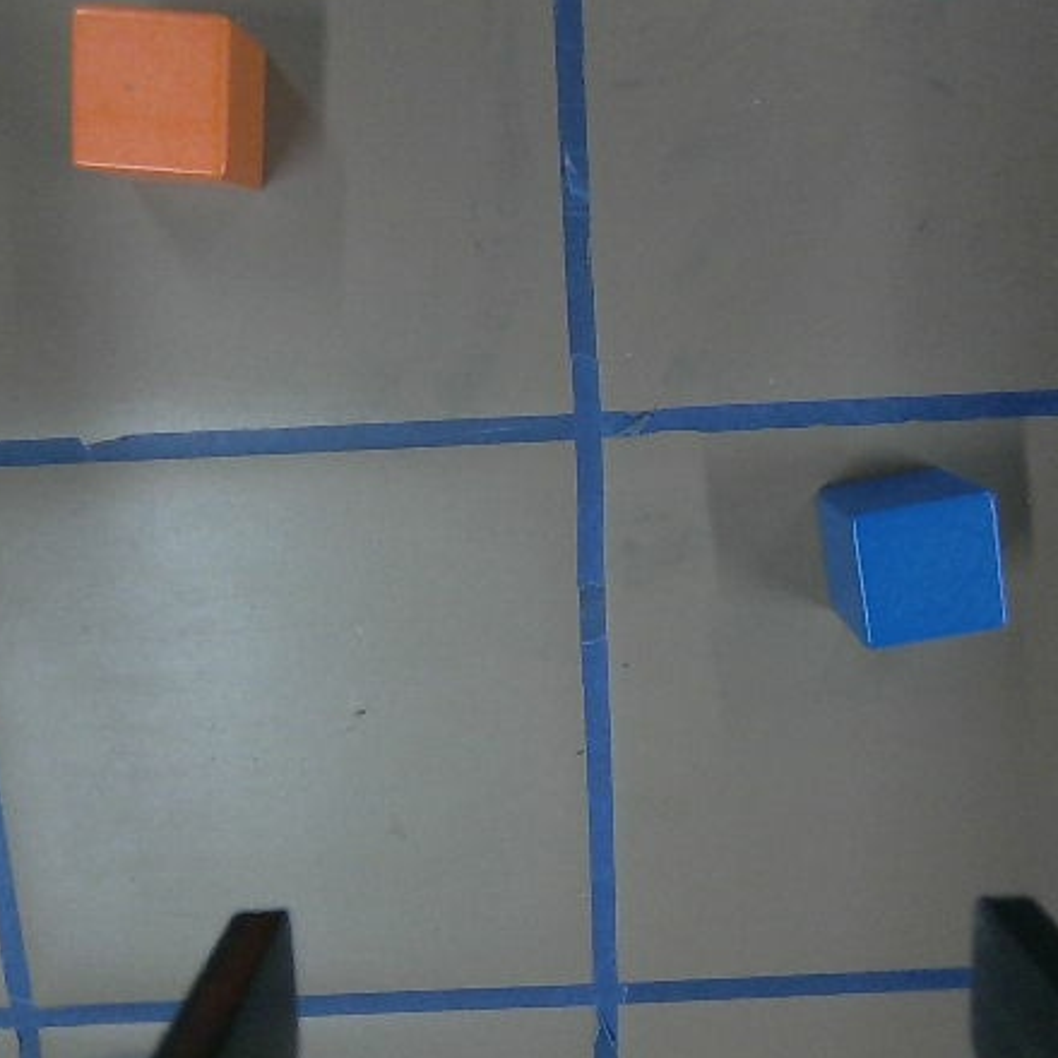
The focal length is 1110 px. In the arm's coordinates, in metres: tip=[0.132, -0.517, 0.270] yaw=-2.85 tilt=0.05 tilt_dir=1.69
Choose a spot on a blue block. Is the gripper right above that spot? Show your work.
Blue block: at (910, 539)
Where the gripper would land: (583, 575)
Error right in the picture ≈ 0.109 m
Error up in the picture ≈ 0.020 m
Picture right, in the arm's axes = (cos(yaw), sin(yaw)) = (cos(-2.85), sin(-2.85)) = (-0.958, -0.287)
Picture up, in the arm's axes = (-sin(yaw), cos(yaw)) = (0.287, -0.958)
Move = error right × picture right + error up × picture up = 0.109 × (-0.958, -0.287) + 0.020 × (0.287, -0.958) = (-0.099, -0.050) m
Target = tip + move = (0.132, -0.517) + (-0.099, -0.050) = (0.033, -0.567) m
Distance to move = √((-0.099)² + (-0.050)²) = 0.111 m
Lined up (within 0.02 m)? 0.111 ≥ 0.02, so no
